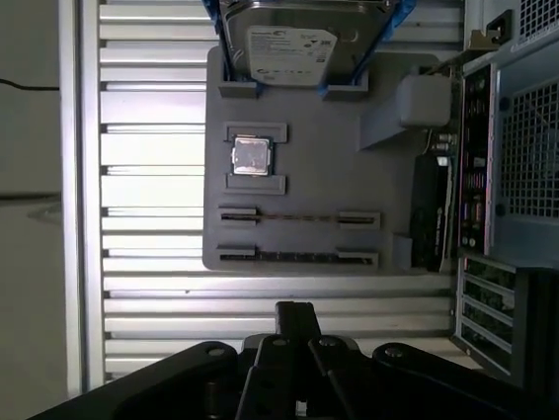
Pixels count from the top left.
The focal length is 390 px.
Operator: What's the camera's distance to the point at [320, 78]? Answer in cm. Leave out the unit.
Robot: 32.9
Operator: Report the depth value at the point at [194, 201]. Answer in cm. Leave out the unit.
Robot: 36.7
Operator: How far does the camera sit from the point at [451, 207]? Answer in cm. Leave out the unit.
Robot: 29.6
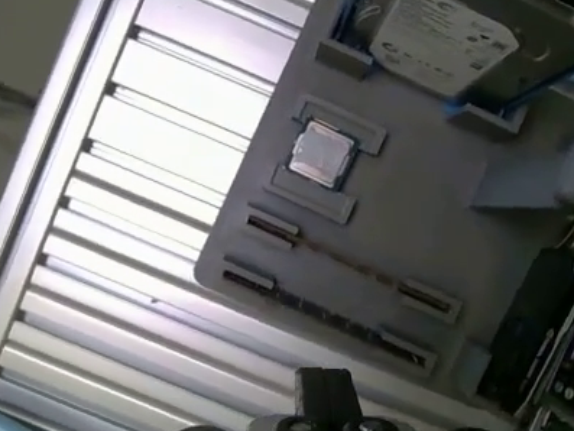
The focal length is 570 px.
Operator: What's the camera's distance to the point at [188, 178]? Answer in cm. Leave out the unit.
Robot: 36.9
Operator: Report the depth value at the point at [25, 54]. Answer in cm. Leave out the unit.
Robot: 114.3
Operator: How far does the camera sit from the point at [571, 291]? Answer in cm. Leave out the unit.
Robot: 29.4
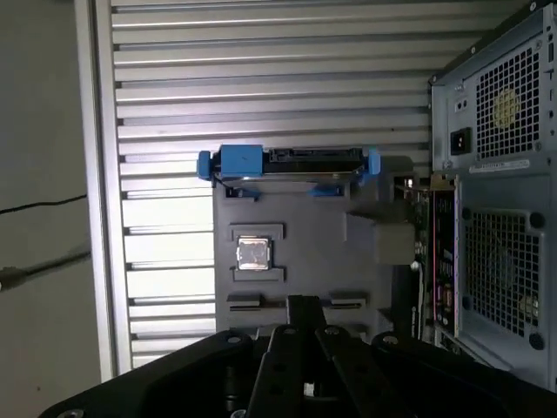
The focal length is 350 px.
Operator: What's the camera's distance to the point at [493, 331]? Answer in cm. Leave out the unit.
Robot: 27.5
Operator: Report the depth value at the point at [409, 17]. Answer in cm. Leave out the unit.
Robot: 36.9
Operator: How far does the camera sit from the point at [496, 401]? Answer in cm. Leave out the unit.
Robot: 8.0
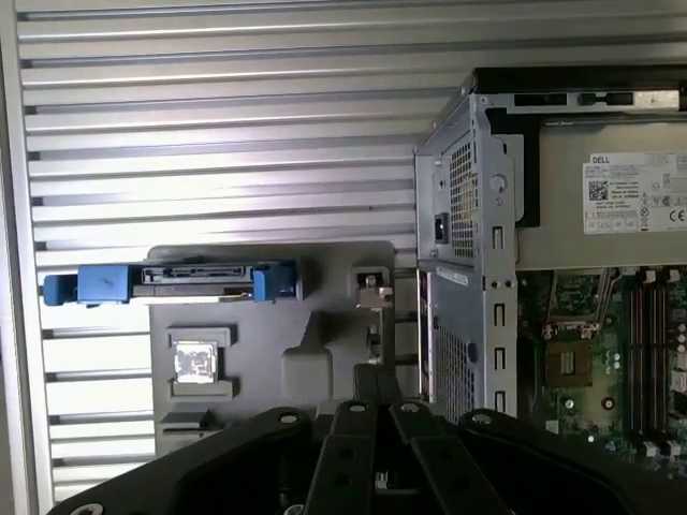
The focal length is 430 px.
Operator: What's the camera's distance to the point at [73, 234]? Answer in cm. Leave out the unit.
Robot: 37.4
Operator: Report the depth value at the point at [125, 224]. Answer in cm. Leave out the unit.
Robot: 37.5
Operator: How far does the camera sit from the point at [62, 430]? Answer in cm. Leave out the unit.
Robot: 38.2
